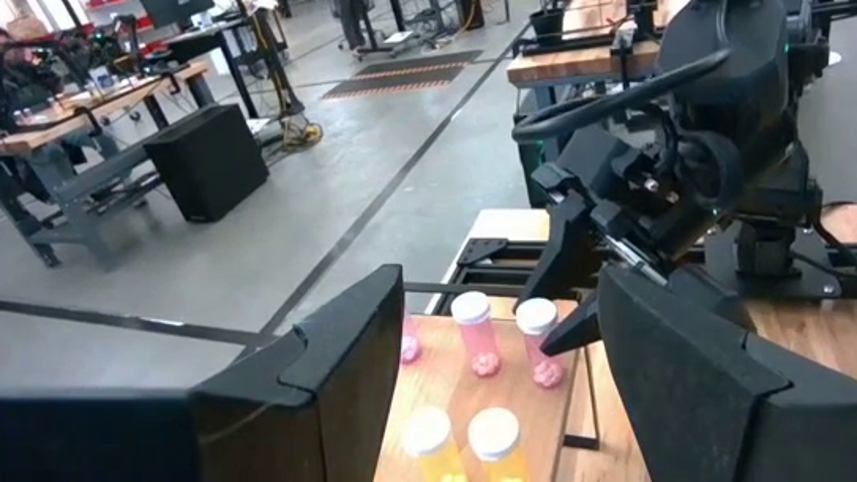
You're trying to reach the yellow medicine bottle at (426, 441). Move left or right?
Left, I think.
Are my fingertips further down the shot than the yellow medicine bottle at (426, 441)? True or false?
False.
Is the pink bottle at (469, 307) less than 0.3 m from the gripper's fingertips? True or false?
True
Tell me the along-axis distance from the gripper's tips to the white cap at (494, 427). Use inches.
Approximately 4.4 in.
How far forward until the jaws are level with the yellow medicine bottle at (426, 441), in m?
Around 0.112 m forward.
